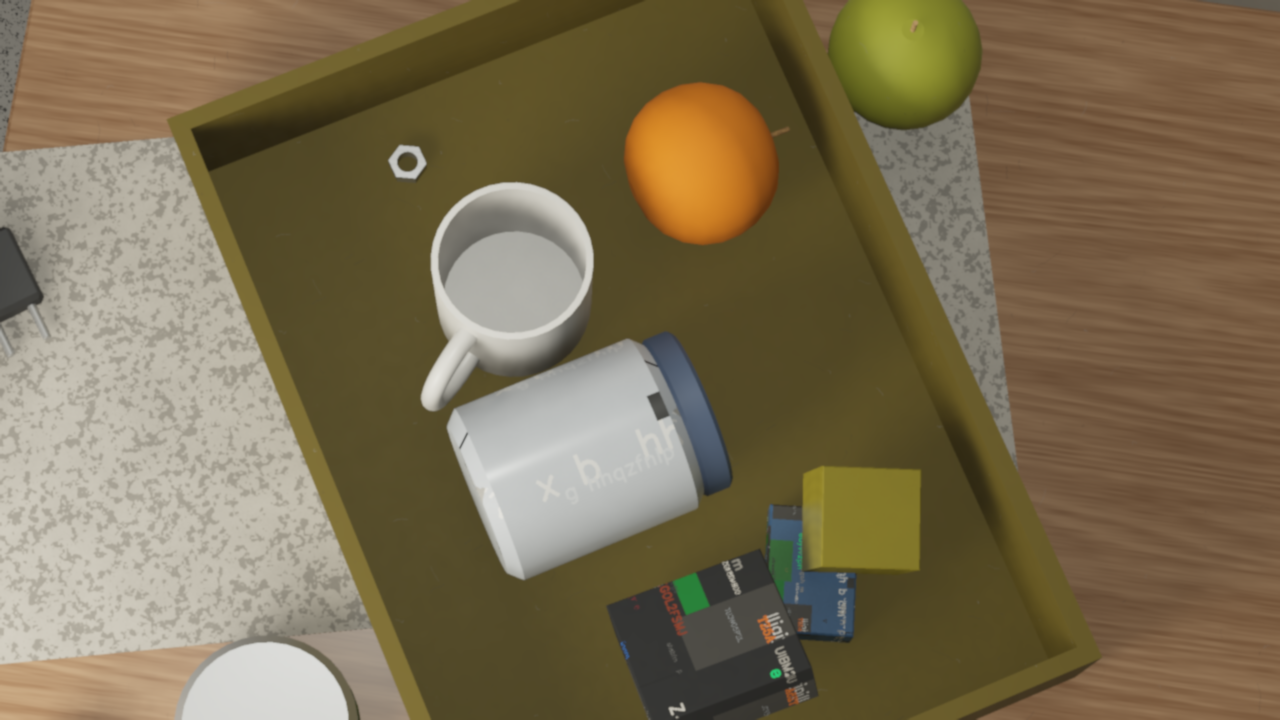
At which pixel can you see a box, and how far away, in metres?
(714,645), 1.386 metres

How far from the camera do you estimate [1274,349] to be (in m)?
1.49

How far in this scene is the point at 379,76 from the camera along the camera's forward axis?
1464mm

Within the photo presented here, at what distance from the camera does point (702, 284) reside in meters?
1.49

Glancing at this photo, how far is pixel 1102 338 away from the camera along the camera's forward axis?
1492 millimetres

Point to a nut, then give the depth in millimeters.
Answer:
[407, 153], 1494 millimeters

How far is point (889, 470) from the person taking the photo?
1400 mm

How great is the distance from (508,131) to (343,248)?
0.10m

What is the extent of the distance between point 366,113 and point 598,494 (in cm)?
24.7

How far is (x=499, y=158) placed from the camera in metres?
1.50

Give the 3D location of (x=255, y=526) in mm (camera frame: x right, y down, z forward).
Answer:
(-184, 80, 1459)

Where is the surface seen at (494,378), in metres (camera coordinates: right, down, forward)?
(-0.071, 0.009, 1.475)

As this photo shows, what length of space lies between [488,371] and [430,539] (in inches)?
3.41

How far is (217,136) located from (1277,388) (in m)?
0.53

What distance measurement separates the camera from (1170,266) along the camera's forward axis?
1.50 m

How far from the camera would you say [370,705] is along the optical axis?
1.44 metres
